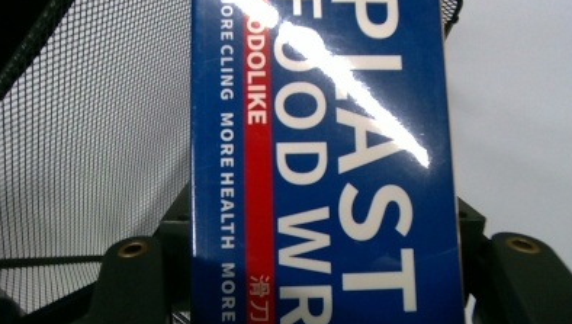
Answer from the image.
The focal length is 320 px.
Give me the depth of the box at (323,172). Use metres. around 0.066 metres
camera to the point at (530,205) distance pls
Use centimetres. around 23.8 centimetres
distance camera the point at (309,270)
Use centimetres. around 6.4 centimetres
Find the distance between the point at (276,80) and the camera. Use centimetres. around 6.7 centimetres
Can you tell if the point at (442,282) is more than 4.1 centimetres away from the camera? yes
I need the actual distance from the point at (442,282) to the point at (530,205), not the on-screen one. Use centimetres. around 23.2 centimetres
